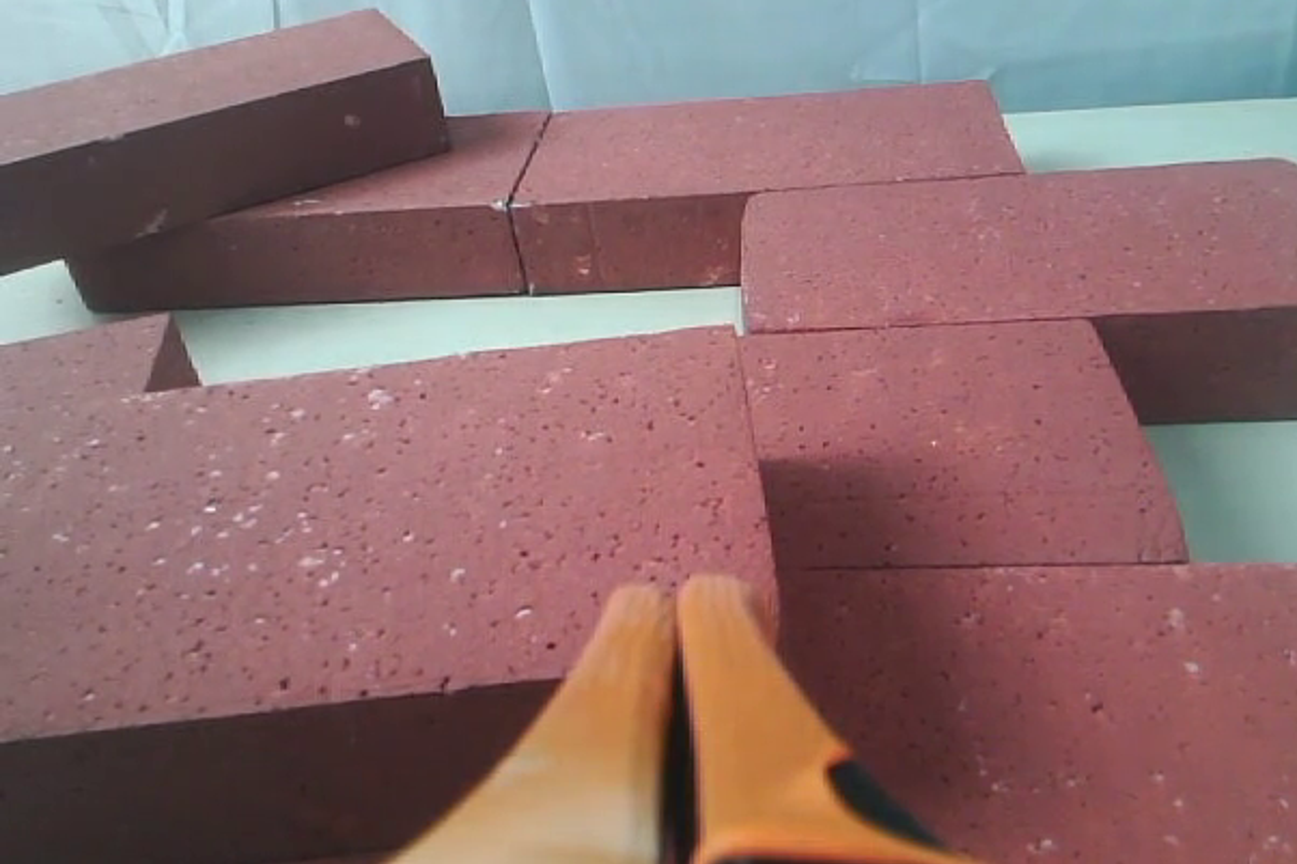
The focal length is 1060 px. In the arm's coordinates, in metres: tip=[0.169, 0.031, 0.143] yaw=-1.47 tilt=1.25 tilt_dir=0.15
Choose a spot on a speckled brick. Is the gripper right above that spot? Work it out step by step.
Speckled brick: at (1151, 737)
Where the gripper would land: below the image
Offset right in the image ≈ 0.090 m
Offset up in the image ≈ 0.064 m
Image right, in the arm's axes = (cos(yaw), sin(yaw)) = (cos(-1.47), sin(-1.47)) = (0.101, -0.995)
Image up, in the arm's axes = (-sin(yaw), cos(yaw)) = (0.995, 0.101)
Move = offset right × image right + offset up × image up = 0.090 × (0.101, -0.995) + 0.064 × (0.995, 0.101) = (0.073, -0.083) m
New position = tip + move = (0.169, 0.031) + (0.073, -0.083) = (0.242, -0.052) m
Length of the move = √(0.073² + (-0.083)²) = 0.111 m
Lined up (within 0.02 m)? 0.111 ≥ 0.02, so no
